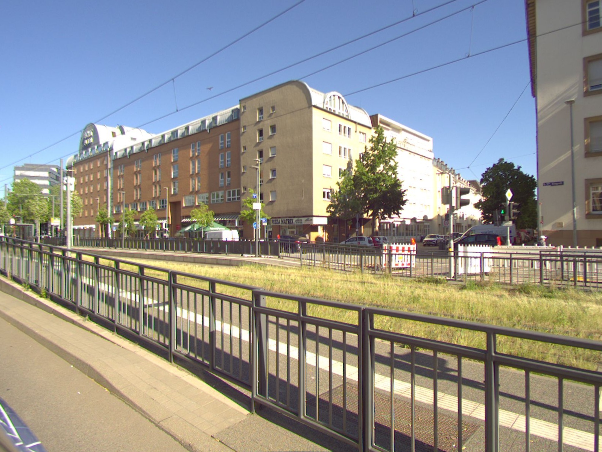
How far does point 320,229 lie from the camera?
153 feet

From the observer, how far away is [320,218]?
46596 mm

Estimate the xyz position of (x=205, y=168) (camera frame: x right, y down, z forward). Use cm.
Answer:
(-1489, -868, 5825)

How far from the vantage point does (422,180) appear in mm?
67974

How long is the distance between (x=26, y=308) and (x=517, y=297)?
10154 mm

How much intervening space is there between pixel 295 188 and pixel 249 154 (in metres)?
9.73

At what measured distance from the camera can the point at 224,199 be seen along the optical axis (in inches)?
2163

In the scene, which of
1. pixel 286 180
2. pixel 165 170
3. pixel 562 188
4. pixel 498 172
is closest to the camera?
pixel 562 188

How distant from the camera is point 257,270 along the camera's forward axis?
15414 millimetres

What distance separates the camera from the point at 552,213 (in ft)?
68.0

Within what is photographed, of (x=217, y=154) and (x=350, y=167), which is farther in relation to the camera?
(x=217, y=154)

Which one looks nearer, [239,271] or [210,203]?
[239,271]

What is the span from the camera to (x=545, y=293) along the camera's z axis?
9.07 meters

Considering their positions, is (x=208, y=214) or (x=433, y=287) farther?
(x=208, y=214)

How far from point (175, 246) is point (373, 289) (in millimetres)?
18280

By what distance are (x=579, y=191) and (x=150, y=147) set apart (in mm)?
68031

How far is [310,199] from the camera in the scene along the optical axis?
4302 centimetres

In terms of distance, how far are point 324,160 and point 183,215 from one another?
29.0 meters

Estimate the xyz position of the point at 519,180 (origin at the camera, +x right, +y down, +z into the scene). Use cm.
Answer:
(2945, -597, 5076)

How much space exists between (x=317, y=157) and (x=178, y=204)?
3243cm

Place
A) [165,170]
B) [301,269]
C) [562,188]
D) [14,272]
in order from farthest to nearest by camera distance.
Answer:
[165,170], [562,188], [301,269], [14,272]

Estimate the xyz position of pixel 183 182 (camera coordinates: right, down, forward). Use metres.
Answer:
(-19.59, -7.05, 62.42)

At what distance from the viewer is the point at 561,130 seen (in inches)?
806
